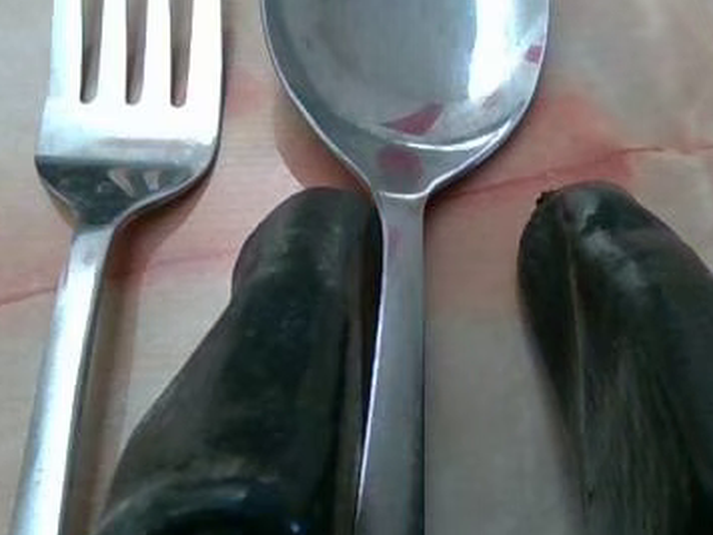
Operator: Estimate how far from the lens the spot at [19, 443] is. Report lengths in m.
Robot: About 0.090 metres.
Operator: Estimate how far from the lens the spoon handle at [391, 519] is. Report lengths in m.
Robot: About 0.083 metres.
Operator: Estimate how far from the lens the spot at [445, 71] is. Report lengths in m.
Robot: About 0.113 metres.
Operator: Estimate how far from the lens the spot at [567, 15] is. Report lengths in m.
Robot: About 0.129 metres.
Operator: Estimate how far from the lens the spot at [697, 163] is. Report lengths in m.
Robot: About 0.115 metres.
